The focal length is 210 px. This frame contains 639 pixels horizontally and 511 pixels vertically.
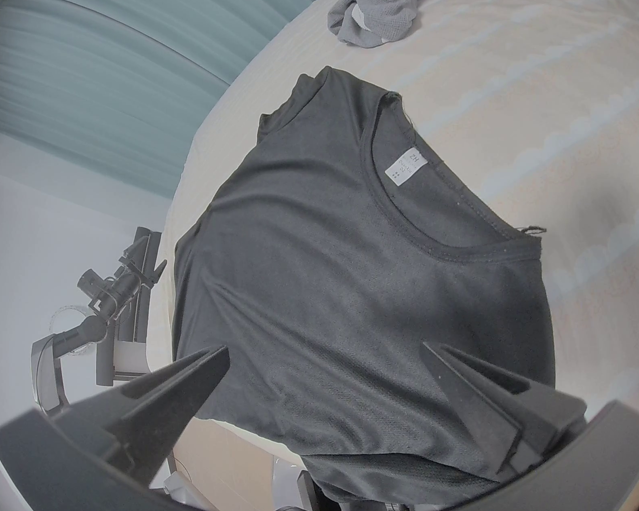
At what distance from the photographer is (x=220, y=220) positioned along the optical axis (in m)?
0.361

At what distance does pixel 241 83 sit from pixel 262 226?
85.5 cm

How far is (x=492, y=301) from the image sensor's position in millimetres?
99

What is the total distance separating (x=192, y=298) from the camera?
0.376 m

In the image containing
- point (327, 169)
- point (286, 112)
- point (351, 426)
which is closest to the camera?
point (351, 426)

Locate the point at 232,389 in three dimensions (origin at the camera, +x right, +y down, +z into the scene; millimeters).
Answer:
(-115, 178, 239)

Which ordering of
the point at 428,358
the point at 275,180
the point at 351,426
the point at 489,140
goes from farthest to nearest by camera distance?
the point at 275,180
the point at 351,426
the point at 489,140
the point at 428,358

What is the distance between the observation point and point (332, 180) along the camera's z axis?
203 millimetres

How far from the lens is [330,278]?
0.592ft

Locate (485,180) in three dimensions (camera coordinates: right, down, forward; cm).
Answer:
(11.2, -4.9, 11.3)

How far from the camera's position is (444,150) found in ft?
0.443

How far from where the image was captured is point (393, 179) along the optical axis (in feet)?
0.523

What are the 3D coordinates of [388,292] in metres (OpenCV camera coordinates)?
(0.049, 0.027, 0.145)

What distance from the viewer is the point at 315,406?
6.23 inches

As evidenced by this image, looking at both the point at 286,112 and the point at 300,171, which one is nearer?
the point at 300,171

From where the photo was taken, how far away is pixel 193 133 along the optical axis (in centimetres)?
145.2

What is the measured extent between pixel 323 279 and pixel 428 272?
0.289 ft

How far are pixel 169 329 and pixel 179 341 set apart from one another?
5.54 inches

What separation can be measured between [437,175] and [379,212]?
5.3 centimetres

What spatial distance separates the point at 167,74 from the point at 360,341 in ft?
6.135

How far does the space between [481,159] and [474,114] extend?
45 mm

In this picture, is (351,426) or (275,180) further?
(275,180)
